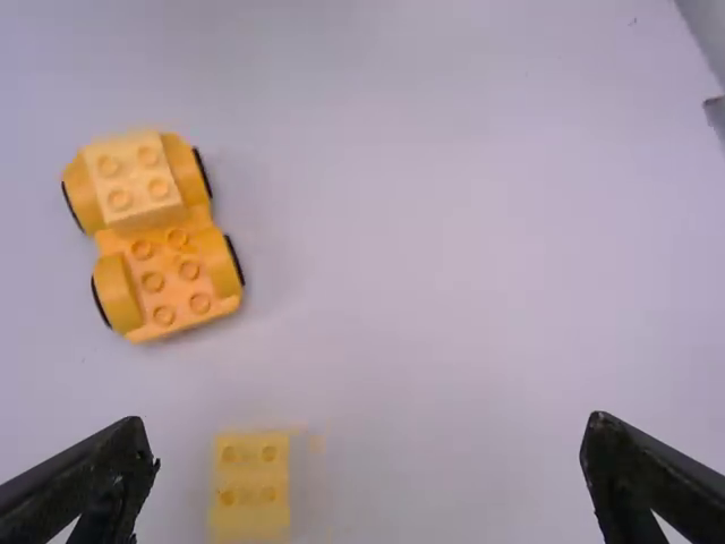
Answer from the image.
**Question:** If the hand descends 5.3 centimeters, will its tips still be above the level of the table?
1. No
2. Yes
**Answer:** 2

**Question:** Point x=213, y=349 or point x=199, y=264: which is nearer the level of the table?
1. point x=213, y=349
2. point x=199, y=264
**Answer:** 1

